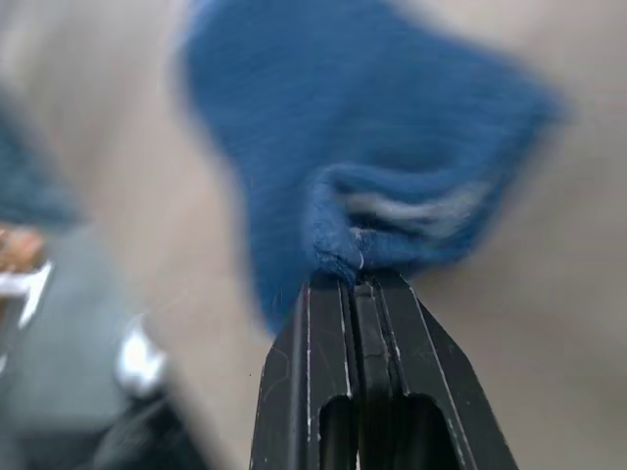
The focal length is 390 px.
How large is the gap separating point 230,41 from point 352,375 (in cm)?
13.3

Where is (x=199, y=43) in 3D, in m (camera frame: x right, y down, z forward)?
(-0.043, -0.077, 0.153)

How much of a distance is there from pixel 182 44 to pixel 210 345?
12.3cm

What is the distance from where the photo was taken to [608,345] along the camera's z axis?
83mm

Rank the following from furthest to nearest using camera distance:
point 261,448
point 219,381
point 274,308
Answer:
point 219,381, point 274,308, point 261,448

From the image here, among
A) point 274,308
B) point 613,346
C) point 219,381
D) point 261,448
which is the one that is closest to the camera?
point 261,448

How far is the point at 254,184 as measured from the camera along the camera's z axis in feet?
0.412

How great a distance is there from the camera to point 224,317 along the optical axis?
14.3 centimetres

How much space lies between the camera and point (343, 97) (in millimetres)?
115

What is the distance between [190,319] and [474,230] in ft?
0.369

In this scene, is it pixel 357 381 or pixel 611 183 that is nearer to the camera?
pixel 357 381

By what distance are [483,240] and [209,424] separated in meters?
0.116

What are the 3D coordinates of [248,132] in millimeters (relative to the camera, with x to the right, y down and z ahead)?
(-21, -36, 134)

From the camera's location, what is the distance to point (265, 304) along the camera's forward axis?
0.111 metres

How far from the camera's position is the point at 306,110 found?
121 millimetres

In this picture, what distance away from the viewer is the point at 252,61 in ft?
0.457

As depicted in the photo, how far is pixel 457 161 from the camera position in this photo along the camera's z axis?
0.303 ft

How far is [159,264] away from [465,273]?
12.9 cm

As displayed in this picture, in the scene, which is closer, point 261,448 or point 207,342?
point 261,448

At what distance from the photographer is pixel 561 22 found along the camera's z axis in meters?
0.096

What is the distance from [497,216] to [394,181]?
0.082ft

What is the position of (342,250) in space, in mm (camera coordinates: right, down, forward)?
(8, 3, 87)
